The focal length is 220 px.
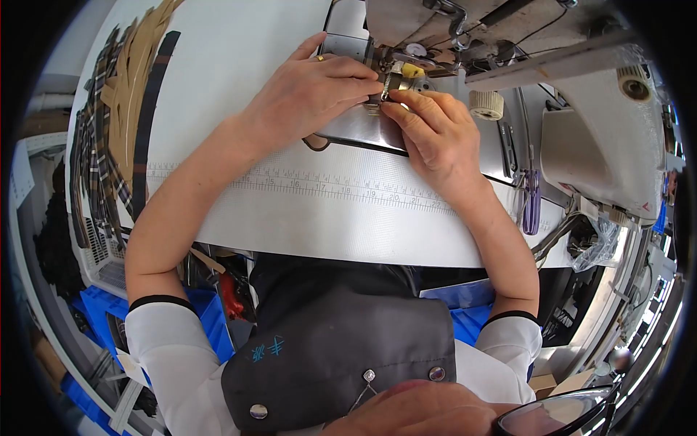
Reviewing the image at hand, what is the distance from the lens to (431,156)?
16.5 centimetres

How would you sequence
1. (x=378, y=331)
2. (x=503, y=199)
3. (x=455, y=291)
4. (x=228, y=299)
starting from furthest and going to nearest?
1. (x=228, y=299)
2. (x=455, y=291)
3. (x=503, y=199)
4. (x=378, y=331)

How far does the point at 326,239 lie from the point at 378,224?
57 mm

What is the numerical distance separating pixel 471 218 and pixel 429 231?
0.053 meters

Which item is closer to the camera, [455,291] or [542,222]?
[542,222]

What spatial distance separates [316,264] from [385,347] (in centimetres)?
20.9

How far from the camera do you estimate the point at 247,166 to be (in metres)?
0.169

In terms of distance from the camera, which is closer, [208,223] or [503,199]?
[208,223]

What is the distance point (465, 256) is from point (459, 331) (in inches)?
16.93

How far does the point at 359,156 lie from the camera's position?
0.702 feet

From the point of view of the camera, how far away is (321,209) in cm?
22.2

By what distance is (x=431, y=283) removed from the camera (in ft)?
3.939

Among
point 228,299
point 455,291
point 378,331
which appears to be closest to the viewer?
point 378,331

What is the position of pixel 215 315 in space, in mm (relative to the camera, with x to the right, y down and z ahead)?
(-362, 247, 479)

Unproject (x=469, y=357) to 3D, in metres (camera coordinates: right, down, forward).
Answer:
(0.121, 0.139, 0.176)

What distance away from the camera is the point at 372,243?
9.50 inches

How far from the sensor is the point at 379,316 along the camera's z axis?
0.635ft

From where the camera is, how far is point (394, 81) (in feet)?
0.623

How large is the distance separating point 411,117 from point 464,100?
10.1 cm

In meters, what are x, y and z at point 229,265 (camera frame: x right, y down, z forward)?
(-0.517, 0.180, 0.841)

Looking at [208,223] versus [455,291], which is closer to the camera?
[208,223]

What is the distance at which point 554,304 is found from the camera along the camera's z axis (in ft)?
4.260

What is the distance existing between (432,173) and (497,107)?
4.07 inches
